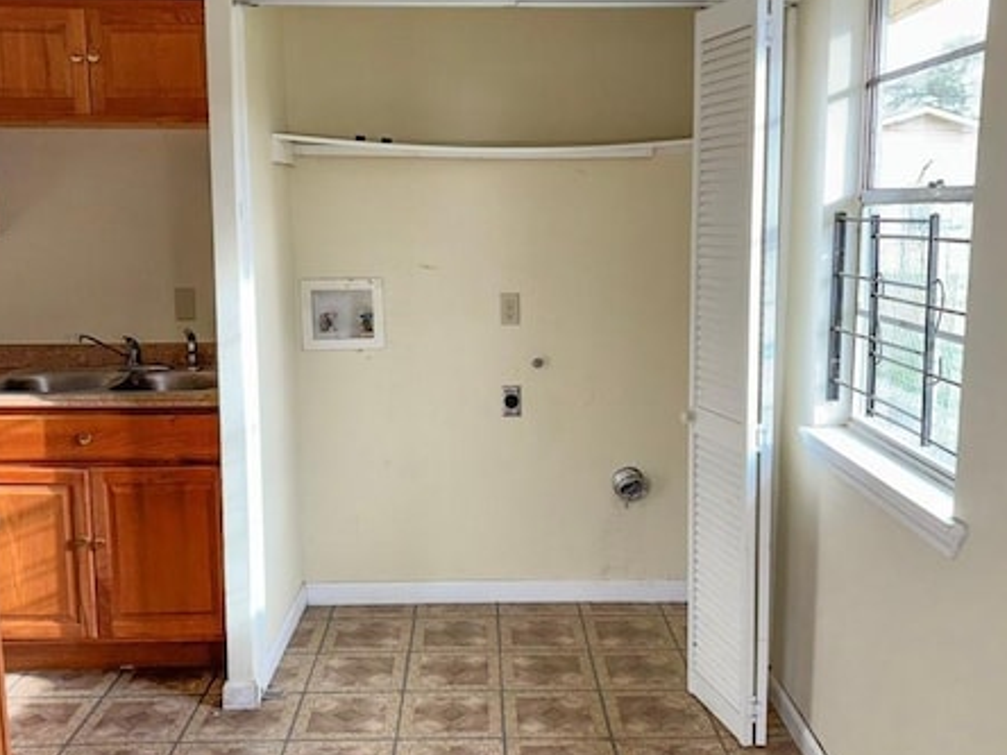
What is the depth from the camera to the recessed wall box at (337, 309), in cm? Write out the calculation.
Edge pixels: (303, 314), (383, 314)
Real span parallel to the image plane ≈ 28.1 cm
Span in pixels = 383 - 303 = 80 px
Focal length ≈ 1050 px
Depth = focal length × real span / span in pixels = 1050 × 28.1 / 80 = 368.8 cm
